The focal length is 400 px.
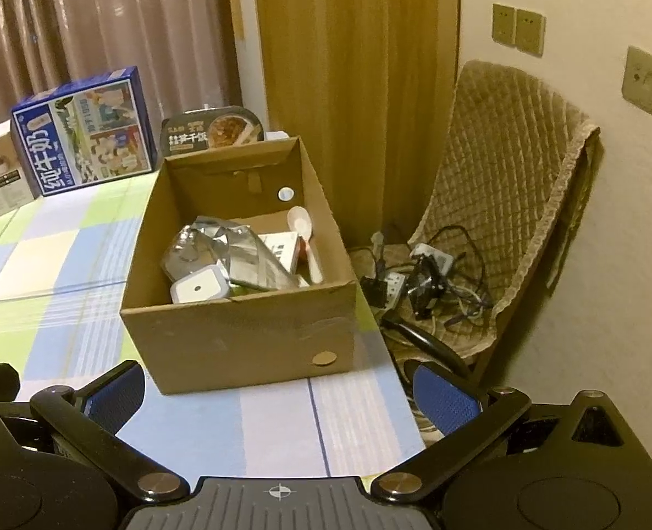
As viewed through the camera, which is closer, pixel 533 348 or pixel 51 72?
pixel 533 348

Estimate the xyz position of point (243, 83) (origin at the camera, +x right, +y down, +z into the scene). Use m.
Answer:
(-0.293, -0.673, 1.404)

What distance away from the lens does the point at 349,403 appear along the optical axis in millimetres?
398

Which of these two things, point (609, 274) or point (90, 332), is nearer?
point (90, 332)

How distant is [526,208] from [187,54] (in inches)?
53.64

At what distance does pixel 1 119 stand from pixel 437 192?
5.752 feet

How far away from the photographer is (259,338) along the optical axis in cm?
36.8

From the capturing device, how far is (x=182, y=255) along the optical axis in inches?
19.23

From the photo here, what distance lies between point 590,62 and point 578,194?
236mm

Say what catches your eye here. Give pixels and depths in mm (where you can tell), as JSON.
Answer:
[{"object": "quilted chair", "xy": [515, 193], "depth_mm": 742}, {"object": "white square container", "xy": [196, 286], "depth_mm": 442}, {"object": "silver foil bag", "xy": [236, 249], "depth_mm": 403}, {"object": "open cardboard box", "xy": [243, 335], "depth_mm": 362}, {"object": "white spoon", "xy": [305, 235]}]

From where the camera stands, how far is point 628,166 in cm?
52.7

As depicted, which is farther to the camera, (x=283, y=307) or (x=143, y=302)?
(x=143, y=302)

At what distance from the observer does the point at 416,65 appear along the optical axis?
0.91 m

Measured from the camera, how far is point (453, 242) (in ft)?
3.25

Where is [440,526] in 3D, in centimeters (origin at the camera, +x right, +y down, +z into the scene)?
(1.8, 3.7, 4.9)

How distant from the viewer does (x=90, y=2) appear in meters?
1.19

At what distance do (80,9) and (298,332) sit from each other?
1.62 m

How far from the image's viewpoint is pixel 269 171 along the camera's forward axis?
613 mm
